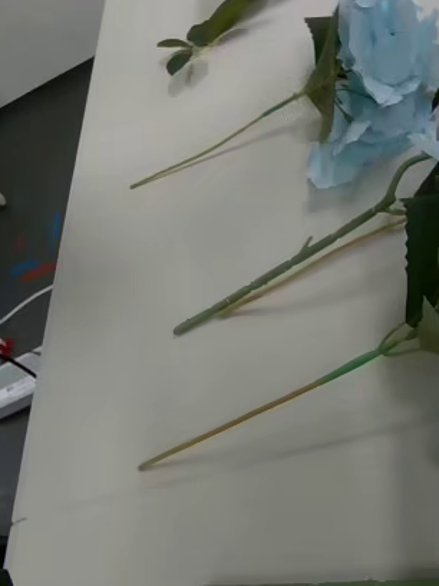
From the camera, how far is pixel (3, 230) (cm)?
218.3 centimetres
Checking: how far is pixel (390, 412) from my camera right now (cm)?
29.4 centimetres
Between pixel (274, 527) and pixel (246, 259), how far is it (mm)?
189 millimetres
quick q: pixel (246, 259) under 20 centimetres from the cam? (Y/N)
N
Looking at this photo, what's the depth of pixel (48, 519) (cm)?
37.1 centimetres
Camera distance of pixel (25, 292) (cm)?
189.5 centimetres
